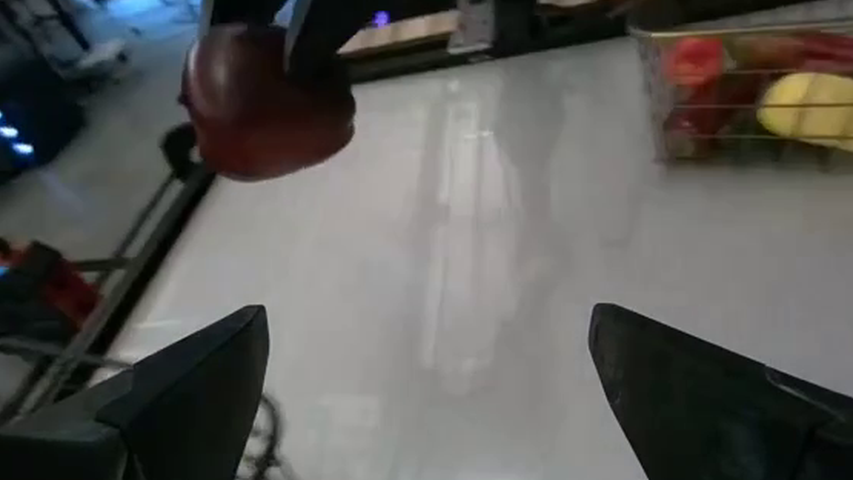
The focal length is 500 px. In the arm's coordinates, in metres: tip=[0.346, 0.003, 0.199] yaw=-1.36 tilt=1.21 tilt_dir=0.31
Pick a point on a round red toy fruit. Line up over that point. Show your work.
Round red toy fruit: pixel (271, 117)
Spot straight below the gripper: below the picture
Error right in the picture ≈ -0.049 m
Error up in the picture ≈ 0.096 m
Picture right, in the arm's axes = (cos(yaw), sin(yaw)) = (cos(-1.36), sin(-1.36)) = (0.209, -0.978)
Picture up, in the arm's axes = (-sin(yaw), cos(yaw)) = (0.978, 0.209)
Move = error right × picture right + error up × picture up = -0.049 × (0.209, -0.978) + 0.096 × (0.978, 0.209) = (0.084, 0.068) m
Goal = tip + move = (0.346, 0.003) + (0.084, 0.068) = (0.430, 0.071) m
Distance to move = √(0.084² + 0.068²) = 0.108 m
Lined up to begin with (within 0.02 m)? 0.108 ≥ 0.02, so no
